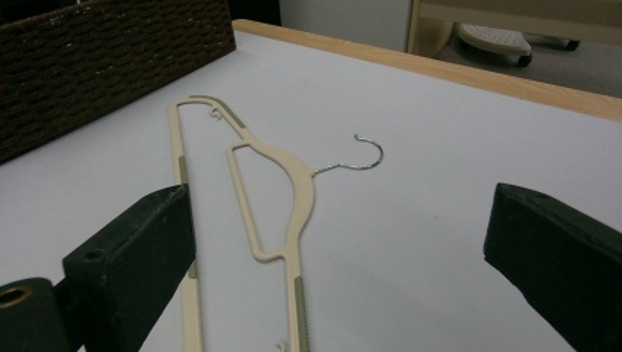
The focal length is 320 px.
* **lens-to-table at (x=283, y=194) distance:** 293 mm
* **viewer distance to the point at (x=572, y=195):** 265 mm
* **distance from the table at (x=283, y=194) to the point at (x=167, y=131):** 185 mm
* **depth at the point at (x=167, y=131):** 381 mm
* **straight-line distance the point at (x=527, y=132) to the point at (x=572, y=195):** 88 mm
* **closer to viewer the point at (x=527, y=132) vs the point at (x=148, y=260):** the point at (x=148, y=260)
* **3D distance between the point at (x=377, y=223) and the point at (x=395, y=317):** 76 mm
